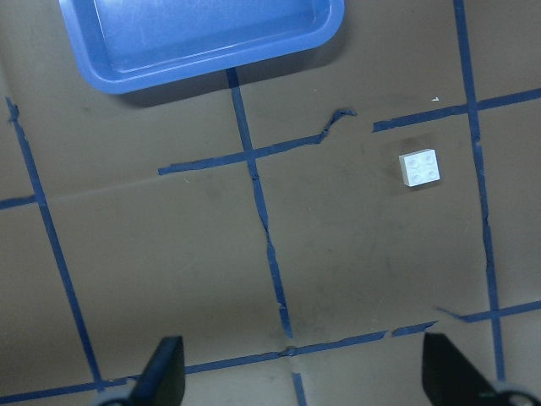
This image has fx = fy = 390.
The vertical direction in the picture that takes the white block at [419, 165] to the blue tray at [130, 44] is up.
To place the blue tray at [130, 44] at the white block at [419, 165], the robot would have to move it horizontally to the right in the image.
